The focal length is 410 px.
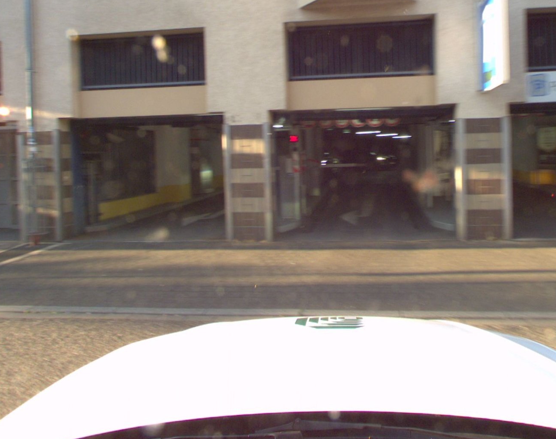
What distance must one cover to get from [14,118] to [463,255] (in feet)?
27.3

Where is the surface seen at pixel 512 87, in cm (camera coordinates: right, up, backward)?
(386, 212, -620)

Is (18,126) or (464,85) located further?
(18,126)

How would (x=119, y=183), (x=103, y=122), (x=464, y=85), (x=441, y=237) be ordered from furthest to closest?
1. (x=119, y=183)
2. (x=103, y=122)
3. (x=441, y=237)
4. (x=464, y=85)

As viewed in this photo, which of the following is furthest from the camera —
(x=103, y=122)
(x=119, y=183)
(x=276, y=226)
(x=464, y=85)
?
(x=119, y=183)

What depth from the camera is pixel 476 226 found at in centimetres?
667

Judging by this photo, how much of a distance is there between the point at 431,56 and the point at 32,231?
783cm

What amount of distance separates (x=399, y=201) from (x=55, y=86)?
28.2ft

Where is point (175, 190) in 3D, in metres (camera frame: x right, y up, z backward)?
(-3.02, 0.92, -12.92)

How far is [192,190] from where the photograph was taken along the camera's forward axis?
48.3 ft

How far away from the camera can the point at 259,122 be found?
7.18 meters

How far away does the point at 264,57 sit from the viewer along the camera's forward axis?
705 cm

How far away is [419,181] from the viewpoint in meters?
14.0

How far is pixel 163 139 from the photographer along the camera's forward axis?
41.1 feet

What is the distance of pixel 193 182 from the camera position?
48.7ft

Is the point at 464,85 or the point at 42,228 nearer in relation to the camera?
the point at 464,85

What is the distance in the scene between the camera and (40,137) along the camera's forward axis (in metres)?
8.12

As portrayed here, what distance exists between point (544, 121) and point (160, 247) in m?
11.9

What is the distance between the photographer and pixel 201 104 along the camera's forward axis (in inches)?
298

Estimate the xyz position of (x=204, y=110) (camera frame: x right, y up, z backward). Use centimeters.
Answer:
(-131, 197, -755)

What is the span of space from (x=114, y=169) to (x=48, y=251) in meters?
5.30

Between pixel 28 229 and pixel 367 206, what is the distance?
7.96 m

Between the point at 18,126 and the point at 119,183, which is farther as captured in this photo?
the point at 119,183
